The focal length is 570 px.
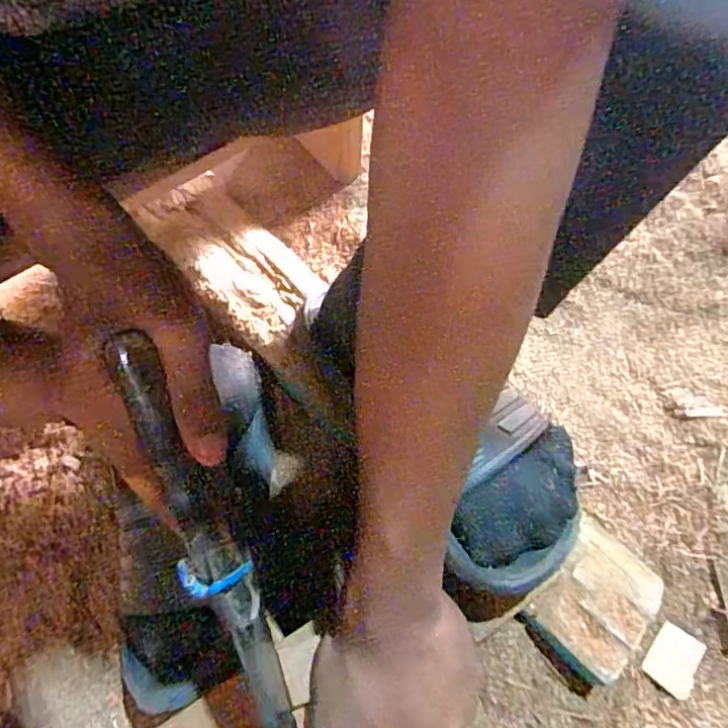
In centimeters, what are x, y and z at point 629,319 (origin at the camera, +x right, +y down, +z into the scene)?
(25.4, -4.3, 54.2)

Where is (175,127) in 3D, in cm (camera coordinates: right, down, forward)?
(-11.7, -14.7, 35.8)

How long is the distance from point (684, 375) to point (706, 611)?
0.650ft

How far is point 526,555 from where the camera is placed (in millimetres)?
309

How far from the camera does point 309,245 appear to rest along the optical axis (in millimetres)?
557

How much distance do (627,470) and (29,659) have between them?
475 mm

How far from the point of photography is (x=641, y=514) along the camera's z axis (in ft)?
1.456

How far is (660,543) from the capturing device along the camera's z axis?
0.431 m

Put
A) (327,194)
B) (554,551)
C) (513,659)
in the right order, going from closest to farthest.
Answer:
(554,551), (513,659), (327,194)

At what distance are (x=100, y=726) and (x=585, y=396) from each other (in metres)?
0.450

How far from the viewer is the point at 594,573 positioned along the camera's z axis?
1.293 ft

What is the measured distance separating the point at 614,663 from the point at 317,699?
0.199m

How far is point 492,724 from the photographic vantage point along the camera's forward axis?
0.367 meters

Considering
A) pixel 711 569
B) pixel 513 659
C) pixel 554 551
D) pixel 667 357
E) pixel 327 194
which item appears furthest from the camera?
pixel 327 194

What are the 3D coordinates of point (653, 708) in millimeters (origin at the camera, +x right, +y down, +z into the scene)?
(199, 237, 387)

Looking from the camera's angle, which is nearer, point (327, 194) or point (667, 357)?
point (667, 357)

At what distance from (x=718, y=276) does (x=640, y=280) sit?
77 mm

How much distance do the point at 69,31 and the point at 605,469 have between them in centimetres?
47.4

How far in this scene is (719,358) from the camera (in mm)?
507

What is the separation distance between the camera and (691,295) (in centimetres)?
54.3

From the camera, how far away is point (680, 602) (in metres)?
0.414

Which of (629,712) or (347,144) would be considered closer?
(629,712)
